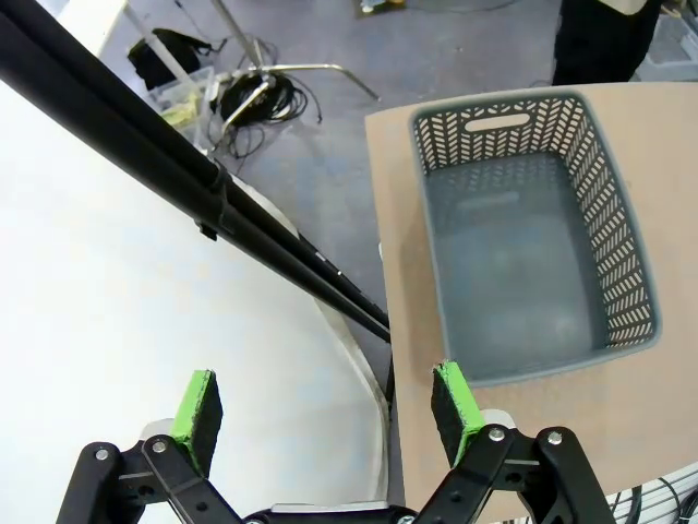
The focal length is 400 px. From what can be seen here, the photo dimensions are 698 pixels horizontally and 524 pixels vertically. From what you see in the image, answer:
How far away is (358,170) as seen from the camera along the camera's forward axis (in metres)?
1.579

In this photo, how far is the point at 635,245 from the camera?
0.323 m

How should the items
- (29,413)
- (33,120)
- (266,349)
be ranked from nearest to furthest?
1. (29,413)
2. (33,120)
3. (266,349)

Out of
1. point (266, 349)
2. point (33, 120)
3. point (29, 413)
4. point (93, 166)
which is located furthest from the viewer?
point (266, 349)

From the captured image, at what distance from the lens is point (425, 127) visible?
44.0cm

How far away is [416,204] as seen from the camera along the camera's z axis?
0.526m

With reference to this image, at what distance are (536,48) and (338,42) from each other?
99.7 cm

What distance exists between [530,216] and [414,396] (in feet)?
0.897

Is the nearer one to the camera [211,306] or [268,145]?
[211,306]

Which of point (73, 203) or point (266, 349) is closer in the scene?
point (73, 203)

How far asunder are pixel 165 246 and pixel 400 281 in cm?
42.2

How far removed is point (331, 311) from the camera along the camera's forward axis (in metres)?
1.429

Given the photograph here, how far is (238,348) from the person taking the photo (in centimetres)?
68.1

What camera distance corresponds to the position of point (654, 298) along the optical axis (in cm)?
29.8

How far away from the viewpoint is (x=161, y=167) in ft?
0.793

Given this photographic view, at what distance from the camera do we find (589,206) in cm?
42.5

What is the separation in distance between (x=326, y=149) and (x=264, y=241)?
1.356 m

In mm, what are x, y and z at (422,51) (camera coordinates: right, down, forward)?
(385, -1030, 1660)

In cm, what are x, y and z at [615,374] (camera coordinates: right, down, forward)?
(33.8, 13.0, 39.4)

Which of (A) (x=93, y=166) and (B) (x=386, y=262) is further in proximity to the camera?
(A) (x=93, y=166)

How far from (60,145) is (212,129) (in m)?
1.446

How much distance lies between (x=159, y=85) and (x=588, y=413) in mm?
2458

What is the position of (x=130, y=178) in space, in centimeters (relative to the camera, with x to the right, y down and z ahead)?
(-41.1, -17.7, 68.3)
